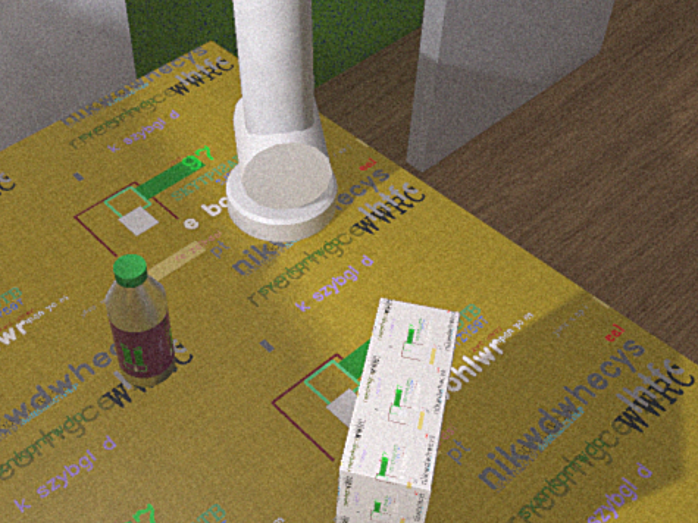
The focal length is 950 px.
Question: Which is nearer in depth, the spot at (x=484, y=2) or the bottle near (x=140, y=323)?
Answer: the bottle near (x=140, y=323)

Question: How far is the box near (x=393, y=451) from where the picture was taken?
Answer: ~66.2 centimetres

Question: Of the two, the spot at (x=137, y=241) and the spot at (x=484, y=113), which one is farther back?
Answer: the spot at (x=484, y=113)

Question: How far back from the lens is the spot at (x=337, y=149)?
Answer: ~117.5 centimetres

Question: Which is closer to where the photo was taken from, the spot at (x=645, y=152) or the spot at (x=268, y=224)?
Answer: the spot at (x=268, y=224)

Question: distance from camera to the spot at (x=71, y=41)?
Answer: ~143.4 centimetres

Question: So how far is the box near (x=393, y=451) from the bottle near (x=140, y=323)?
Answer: ~30.0 centimetres

